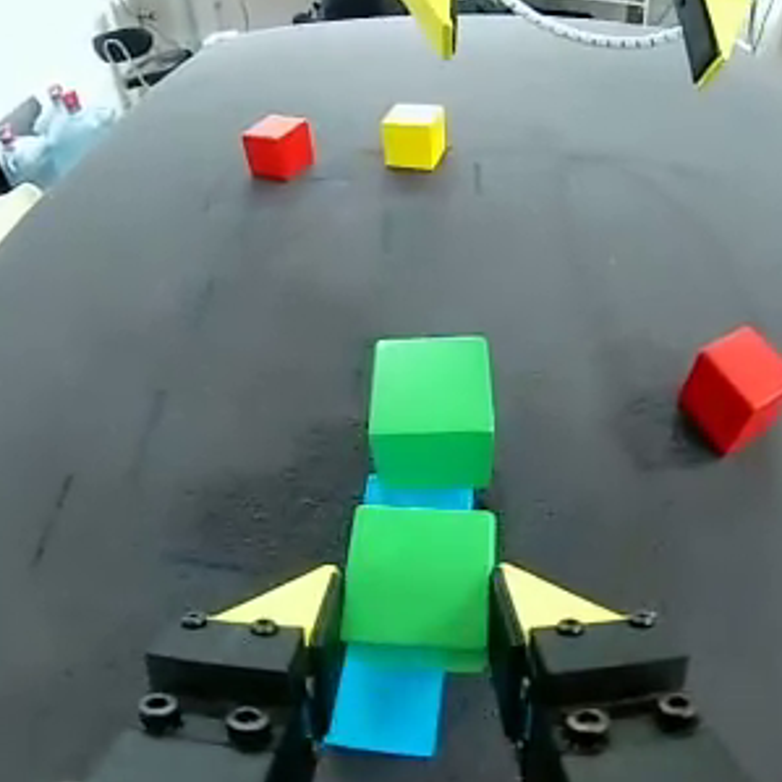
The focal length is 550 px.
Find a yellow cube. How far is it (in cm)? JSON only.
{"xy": [417, 129], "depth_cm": 29.6}
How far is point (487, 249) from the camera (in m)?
0.264
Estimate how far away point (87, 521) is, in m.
0.179
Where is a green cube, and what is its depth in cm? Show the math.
Position in the image: (432, 393)
Opposite edges: (431, 338), (431, 487)
Span in pixels = 487 - 338 = 149 px
True span ≈ 3.9 cm
Depth = focal length * true span / span in pixels = 550 * 3.9 / 149 = 14.4 cm
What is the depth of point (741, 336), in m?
0.178
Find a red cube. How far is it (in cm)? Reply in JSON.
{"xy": [741, 385], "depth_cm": 16.4}
